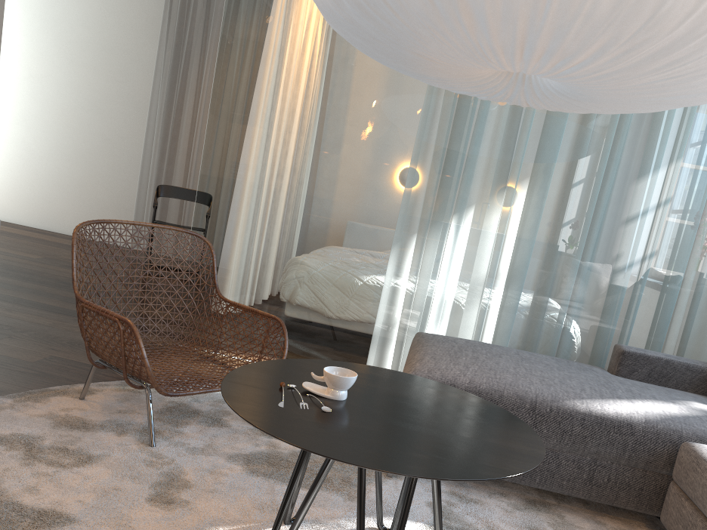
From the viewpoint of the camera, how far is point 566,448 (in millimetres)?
2330

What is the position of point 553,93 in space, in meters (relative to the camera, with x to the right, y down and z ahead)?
(0.68, -0.58, 2.33)

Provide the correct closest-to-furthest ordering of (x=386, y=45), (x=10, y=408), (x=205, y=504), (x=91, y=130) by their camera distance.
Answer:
(x=205, y=504)
(x=386, y=45)
(x=10, y=408)
(x=91, y=130)

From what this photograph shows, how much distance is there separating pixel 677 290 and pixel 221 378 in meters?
2.28

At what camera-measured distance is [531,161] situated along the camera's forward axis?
339 centimetres

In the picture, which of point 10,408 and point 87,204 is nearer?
point 10,408

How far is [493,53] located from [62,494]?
68.8 inches

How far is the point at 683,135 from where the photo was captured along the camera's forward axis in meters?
3.28

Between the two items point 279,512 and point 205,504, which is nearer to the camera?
point 279,512

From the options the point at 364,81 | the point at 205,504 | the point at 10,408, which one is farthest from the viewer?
the point at 364,81

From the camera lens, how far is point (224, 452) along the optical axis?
2364mm

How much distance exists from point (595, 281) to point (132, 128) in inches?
210

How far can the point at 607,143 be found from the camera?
10.9 feet

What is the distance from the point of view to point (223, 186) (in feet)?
11.9

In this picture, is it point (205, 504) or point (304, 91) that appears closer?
point (205, 504)

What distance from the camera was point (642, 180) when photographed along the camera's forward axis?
3.32 metres

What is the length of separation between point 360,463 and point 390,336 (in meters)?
2.23

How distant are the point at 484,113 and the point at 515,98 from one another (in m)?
0.95

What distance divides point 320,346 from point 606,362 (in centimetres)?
150

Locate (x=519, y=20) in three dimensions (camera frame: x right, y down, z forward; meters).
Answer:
(0.41, -0.61, 1.71)

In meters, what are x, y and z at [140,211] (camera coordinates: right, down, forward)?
(-2.15, -0.53, 6.84)

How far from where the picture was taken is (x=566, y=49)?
179 cm

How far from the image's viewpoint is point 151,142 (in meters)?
6.78
